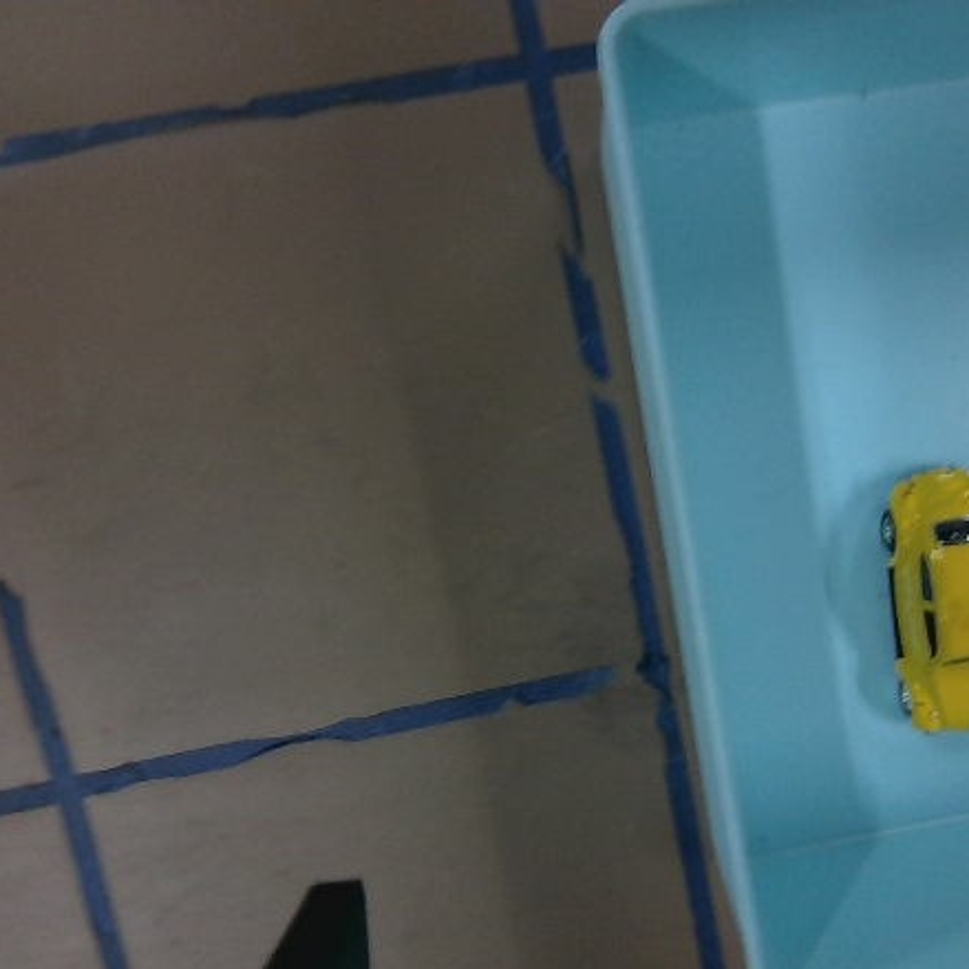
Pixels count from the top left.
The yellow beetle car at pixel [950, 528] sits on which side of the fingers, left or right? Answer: right
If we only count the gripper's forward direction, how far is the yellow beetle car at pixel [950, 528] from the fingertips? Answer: approximately 230mm
